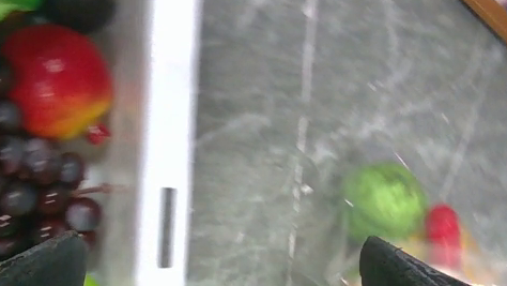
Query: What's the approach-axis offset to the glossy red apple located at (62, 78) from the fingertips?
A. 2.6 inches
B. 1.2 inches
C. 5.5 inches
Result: C. 5.5 inches
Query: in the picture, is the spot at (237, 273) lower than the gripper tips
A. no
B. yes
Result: B. yes
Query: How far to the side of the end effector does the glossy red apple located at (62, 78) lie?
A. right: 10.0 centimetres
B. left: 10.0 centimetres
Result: B. left: 10.0 centimetres
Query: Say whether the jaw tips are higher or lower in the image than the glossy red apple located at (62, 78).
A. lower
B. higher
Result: A. lower
